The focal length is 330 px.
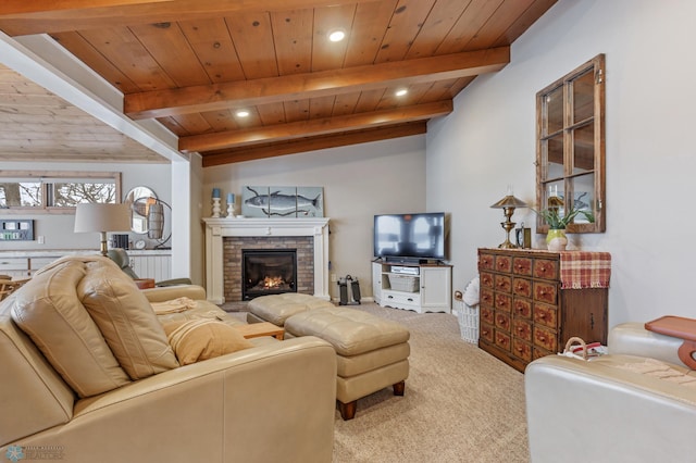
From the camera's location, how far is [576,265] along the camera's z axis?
7.52 ft

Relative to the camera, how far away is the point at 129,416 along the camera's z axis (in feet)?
3.14

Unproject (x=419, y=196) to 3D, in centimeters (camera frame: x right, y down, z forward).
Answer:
(121, -60, 563)

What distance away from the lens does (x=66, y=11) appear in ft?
5.27

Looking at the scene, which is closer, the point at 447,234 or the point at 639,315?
the point at 639,315

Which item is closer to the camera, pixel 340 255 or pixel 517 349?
pixel 517 349

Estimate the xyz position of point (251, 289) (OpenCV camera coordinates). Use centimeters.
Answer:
(-152, 92, 525)

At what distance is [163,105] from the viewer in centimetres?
287

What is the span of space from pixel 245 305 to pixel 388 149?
3.38m

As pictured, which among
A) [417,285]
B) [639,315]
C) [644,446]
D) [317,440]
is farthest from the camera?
[417,285]

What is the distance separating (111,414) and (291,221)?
14.1 ft

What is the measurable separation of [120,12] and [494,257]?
3.10m

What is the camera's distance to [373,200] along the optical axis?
18.2 feet

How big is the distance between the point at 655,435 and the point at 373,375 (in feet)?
4.41

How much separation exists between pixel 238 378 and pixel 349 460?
85 centimetres

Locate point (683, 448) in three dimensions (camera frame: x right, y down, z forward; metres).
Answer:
(0.85, 0.55, 0.84)

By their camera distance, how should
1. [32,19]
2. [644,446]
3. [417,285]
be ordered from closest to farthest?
1. [644,446]
2. [32,19]
3. [417,285]

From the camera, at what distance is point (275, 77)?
9.80 ft

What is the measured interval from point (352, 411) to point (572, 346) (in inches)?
60.9

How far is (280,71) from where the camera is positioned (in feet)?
9.55

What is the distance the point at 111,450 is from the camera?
3.06 feet

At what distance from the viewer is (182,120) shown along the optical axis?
12.0ft

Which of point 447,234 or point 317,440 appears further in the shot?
point 447,234
